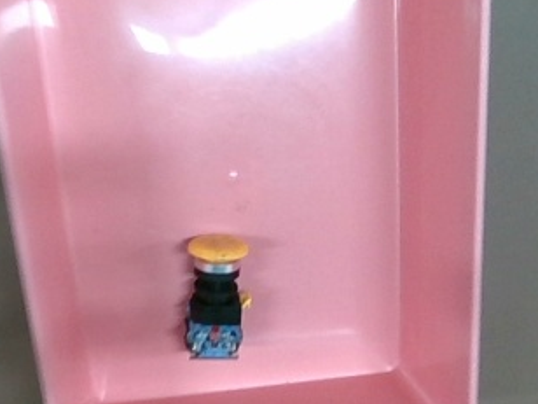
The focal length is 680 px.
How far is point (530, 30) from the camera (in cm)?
41.7
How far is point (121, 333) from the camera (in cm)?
46.8
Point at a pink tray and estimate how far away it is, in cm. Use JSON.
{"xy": [240, 49], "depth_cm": 41.2}
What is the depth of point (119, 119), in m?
0.423
